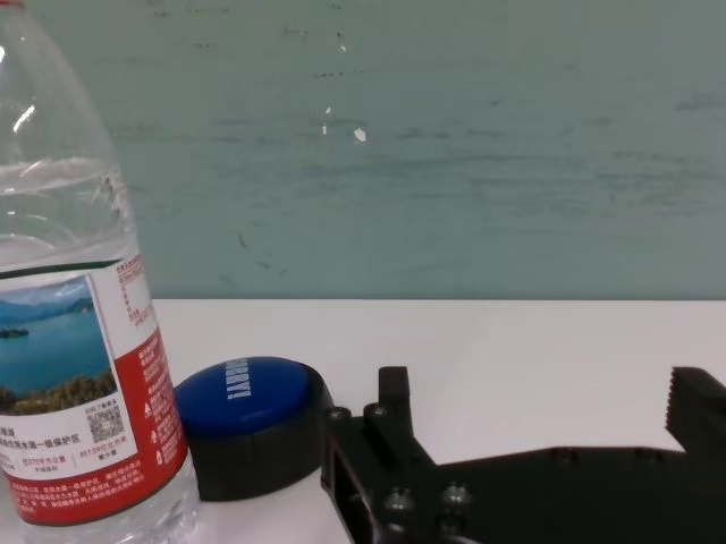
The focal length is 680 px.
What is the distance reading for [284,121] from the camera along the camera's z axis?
0.49 metres

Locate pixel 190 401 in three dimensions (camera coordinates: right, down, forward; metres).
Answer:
(-0.083, 0.055, 0.313)

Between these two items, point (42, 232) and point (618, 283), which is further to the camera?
point (618, 283)

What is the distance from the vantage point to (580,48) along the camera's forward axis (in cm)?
42.6

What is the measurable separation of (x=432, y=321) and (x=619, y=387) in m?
0.14

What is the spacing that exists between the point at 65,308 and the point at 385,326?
0.28m

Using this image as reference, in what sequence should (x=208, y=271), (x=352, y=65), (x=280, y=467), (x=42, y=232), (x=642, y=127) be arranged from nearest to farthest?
(x=42, y=232), (x=280, y=467), (x=642, y=127), (x=352, y=65), (x=208, y=271)

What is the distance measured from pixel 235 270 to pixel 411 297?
0.14m

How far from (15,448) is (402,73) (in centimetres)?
33.4

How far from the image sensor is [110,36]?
50.9cm

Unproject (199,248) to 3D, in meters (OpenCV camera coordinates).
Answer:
(-0.140, -0.026, 0.551)

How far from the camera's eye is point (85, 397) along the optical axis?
223 mm

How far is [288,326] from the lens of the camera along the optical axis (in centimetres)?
48.7

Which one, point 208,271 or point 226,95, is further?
point 208,271

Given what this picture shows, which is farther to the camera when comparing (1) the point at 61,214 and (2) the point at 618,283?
(2) the point at 618,283

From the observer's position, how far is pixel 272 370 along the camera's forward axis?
1.090 ft

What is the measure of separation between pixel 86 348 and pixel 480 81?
0.32 m

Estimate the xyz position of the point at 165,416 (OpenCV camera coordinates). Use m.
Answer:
(-0.075, 0.049, 0.248)

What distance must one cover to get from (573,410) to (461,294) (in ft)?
0.56

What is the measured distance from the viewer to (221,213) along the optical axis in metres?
0.54

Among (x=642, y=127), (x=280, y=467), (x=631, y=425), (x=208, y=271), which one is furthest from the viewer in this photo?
(x=208, y=271)

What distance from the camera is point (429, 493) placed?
0.11m

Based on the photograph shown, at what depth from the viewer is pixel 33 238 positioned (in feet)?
0.68
